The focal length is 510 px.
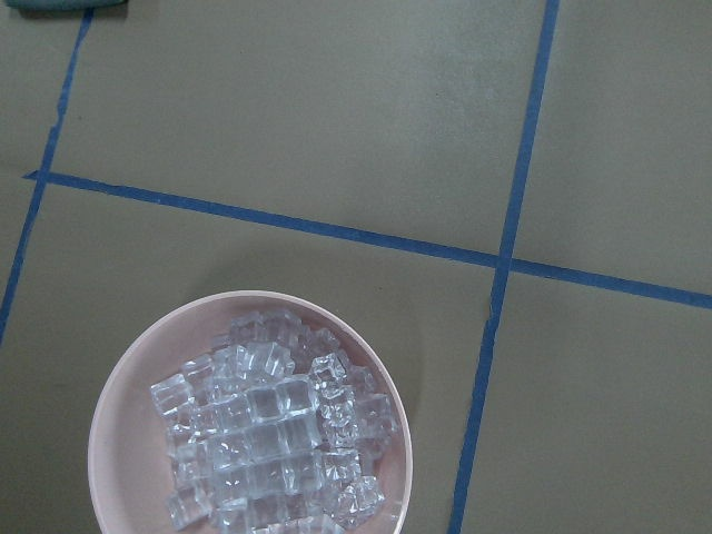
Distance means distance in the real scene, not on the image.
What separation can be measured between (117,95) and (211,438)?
311 mm

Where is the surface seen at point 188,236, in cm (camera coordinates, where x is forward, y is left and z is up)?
(43.3, 14.2, 2.4)

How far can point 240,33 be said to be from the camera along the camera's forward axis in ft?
1.475

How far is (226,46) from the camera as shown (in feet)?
1.476

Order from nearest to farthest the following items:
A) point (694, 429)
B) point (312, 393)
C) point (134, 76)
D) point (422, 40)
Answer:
point (312, 393) < point (694, 429) < point (422, 40) < point (134, 76)

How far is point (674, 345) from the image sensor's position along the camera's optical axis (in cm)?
37.8

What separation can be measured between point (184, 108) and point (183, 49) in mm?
55

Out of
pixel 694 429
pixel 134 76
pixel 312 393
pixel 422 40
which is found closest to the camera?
pixel 312 393

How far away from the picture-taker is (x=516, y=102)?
413 millimetres

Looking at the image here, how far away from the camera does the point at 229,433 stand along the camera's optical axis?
353mm

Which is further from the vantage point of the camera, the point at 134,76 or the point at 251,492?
the point at 134,76

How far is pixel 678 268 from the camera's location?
0.384 meters

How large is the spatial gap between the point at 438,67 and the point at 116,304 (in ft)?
1.096

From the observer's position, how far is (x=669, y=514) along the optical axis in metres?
0.365

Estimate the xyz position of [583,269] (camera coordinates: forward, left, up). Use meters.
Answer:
(0.392, -0.172, -0.003)

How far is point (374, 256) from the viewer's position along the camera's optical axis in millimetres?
412

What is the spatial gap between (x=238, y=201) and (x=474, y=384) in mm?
240

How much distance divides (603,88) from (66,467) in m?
0.532

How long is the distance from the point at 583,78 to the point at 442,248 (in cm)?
17.7

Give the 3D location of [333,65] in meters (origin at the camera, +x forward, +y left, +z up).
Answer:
(0.436, 0.020, 0.170)

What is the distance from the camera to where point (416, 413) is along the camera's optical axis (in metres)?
0.394

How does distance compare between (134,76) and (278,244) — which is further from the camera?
(134,76)

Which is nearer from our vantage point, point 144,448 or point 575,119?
point 144,448
